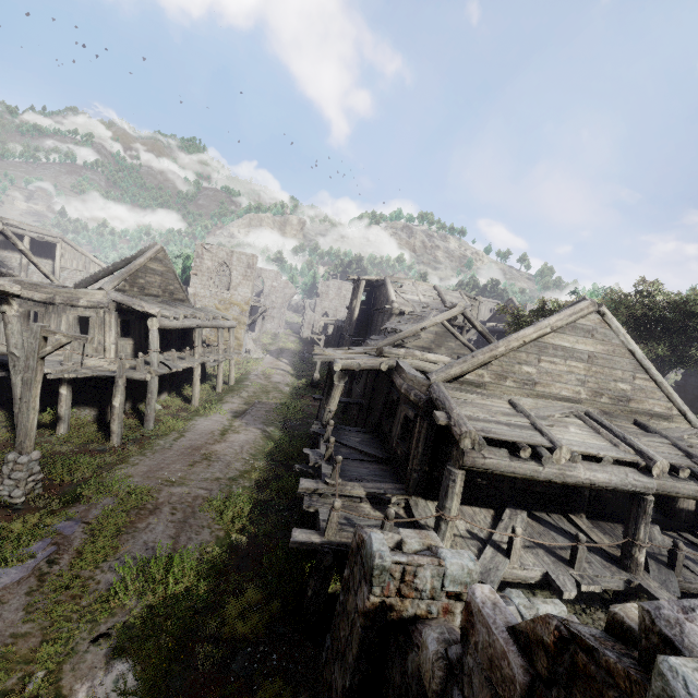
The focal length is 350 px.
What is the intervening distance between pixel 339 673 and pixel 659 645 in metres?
4.56

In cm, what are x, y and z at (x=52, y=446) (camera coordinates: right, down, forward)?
(-1082, 357, 1276)

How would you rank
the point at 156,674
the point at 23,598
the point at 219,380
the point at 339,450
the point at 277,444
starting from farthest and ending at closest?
the point at 219,380
the point at 277,444
the point at 339,450
the point at 23,598
the point at 156,674

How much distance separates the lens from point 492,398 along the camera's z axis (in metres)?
9.66

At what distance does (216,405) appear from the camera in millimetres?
21297

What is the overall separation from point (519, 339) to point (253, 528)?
9.32 meters

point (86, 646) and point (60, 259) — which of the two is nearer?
point (86, 646)

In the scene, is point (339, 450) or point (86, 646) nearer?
point (86, 646)

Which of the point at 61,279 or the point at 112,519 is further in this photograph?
the point at 61,279

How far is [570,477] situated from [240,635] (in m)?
7.46

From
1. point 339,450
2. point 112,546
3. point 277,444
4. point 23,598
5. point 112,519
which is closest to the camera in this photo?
point 23,598

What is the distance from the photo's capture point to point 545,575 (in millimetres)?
7504

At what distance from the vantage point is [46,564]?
734 cm

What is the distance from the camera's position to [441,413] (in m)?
8.20

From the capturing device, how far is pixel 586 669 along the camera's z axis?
6.06 ft

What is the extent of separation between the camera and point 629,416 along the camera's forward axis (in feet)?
34.1

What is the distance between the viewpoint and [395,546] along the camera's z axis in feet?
17.8

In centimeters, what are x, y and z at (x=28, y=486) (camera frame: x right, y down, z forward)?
(-873, 376, 952)

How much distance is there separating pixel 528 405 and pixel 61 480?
14119mm

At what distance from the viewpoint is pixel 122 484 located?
1079cm

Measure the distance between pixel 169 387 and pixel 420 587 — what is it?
2185 centimetres

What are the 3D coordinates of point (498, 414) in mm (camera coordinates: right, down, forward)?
(3733, 1642, 8688)

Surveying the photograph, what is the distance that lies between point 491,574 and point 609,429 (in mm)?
5004
